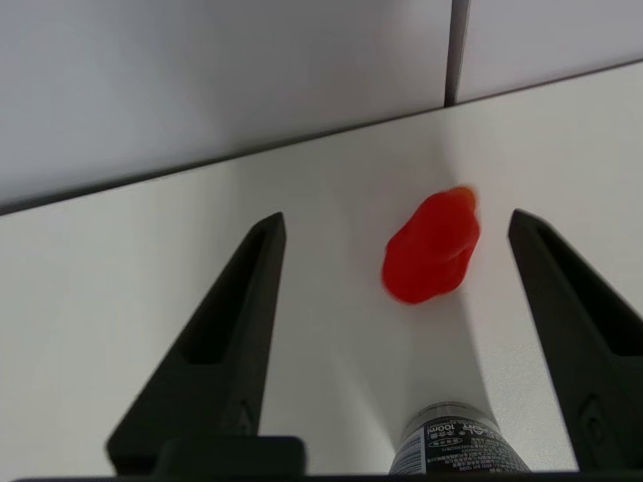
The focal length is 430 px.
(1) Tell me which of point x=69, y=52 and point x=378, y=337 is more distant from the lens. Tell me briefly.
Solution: Farther: point x=378, y=337
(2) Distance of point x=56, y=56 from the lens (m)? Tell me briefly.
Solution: The depth is 0.160 metres.
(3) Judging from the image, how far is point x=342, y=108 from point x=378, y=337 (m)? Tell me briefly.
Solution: The distance is about 0.115 metres.
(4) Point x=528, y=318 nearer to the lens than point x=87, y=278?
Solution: yep
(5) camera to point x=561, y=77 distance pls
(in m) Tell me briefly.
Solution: It's roughly 0.208 metres from the lens.
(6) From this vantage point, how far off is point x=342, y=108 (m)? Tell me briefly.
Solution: The camera is 0.216 metres from point x=342, y=108.
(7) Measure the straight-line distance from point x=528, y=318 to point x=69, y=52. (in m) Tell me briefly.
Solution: 0.214 metres or so.
